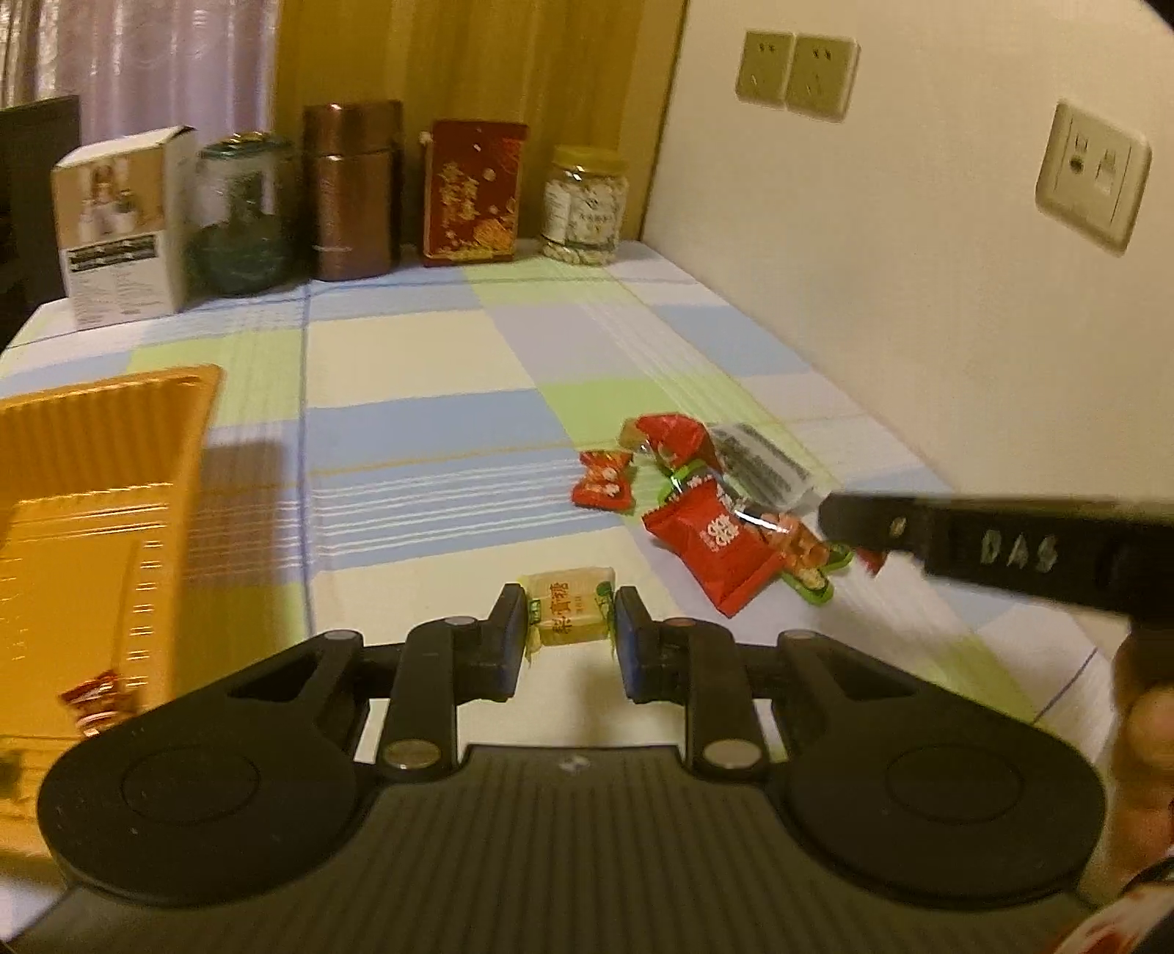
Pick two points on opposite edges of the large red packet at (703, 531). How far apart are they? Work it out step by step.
Real size ≈ 6.5 cm
Opposite edges: (673, 499), (758, 589)
Apparent size = sqrt((758 - 673)^2 + (589 - 499)^2) = 124 px
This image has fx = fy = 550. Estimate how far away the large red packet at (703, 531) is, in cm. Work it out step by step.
Distance from the camera = focal length * real size / apparent size = 550 * 6.5 / 124 = 28.8 cm
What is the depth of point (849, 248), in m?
0.45
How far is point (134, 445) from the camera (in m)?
0.25
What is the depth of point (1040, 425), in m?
0.30
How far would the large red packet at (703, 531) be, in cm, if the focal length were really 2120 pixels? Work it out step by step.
Distance from the camera = focal length * real size / apparent size = 2120 * 6.5 / 124 = 111.1 cm
